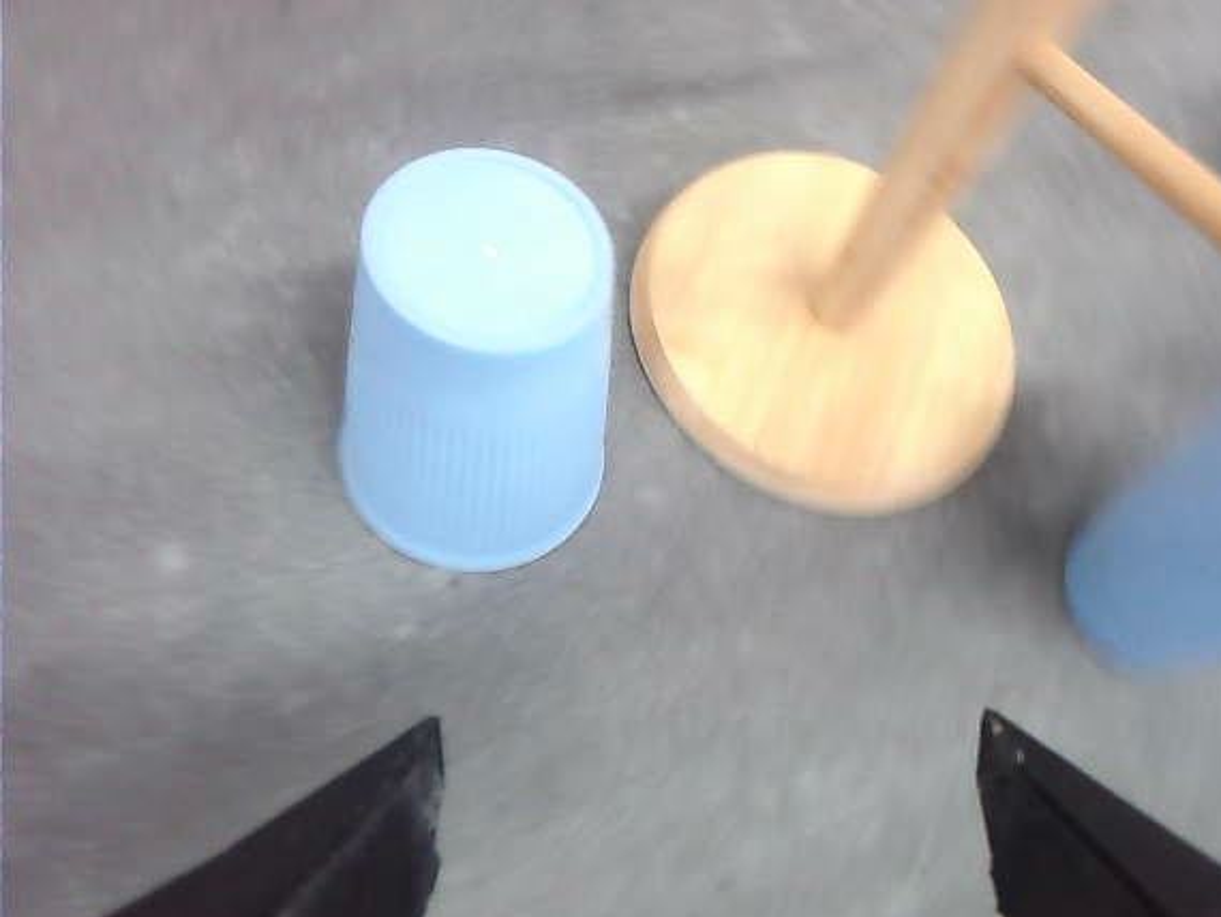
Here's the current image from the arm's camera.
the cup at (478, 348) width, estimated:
7 centimeters
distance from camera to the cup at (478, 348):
23 centimeters
